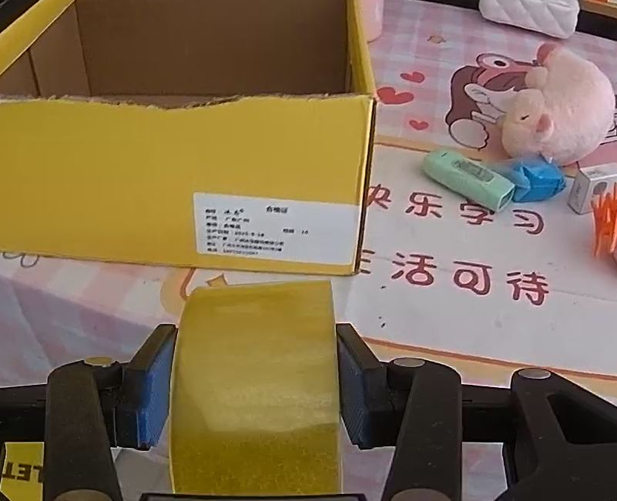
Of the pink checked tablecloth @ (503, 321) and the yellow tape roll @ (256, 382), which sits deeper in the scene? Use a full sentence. Of the pink checked tablecloth @ (503, 321) and the yellow tape roll @ (256, 382), the one sitting further away is the pink checked tablecloth.
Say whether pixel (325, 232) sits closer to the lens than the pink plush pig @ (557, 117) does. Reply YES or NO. YES
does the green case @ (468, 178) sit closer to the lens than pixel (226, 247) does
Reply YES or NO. NO
